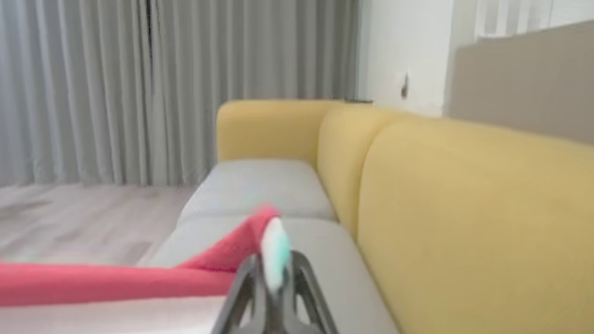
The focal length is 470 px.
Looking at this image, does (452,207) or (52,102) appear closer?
(452,207)

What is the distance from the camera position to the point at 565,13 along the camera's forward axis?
146.4cm

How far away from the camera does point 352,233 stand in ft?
5.03

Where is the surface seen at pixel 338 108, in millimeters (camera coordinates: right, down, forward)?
(200, -287, 2390)

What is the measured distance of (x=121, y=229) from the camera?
2.44 metres

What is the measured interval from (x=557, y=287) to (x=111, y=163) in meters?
3.50

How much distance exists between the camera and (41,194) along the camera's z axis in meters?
3.15

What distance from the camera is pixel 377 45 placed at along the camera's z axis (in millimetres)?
2763

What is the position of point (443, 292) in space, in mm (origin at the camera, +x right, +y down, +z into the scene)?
(223, 191, 703)

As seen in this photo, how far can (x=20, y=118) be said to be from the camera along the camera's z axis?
343.1 cm

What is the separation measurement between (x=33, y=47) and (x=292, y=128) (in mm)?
2117

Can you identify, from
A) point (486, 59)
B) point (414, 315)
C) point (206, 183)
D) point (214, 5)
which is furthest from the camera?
point (214, 5)

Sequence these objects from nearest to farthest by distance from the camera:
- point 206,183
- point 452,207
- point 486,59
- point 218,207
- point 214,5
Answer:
point 452,207 < point 486,59 < point 218,207 < point 206,183 < point 214,5

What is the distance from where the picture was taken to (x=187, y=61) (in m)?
3.44

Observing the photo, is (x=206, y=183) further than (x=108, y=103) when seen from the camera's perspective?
No

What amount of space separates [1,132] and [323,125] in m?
2.56

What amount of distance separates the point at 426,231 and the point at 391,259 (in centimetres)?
22.6

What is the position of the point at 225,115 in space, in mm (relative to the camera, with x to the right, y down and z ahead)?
(-412, -291, 2720)

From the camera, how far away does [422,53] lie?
1.90 meters

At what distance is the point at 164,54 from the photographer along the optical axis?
11.254ft

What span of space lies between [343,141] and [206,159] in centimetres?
198.7

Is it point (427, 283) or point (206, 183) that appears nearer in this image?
point (427, 283)

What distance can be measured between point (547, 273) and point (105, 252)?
1996 millimetres
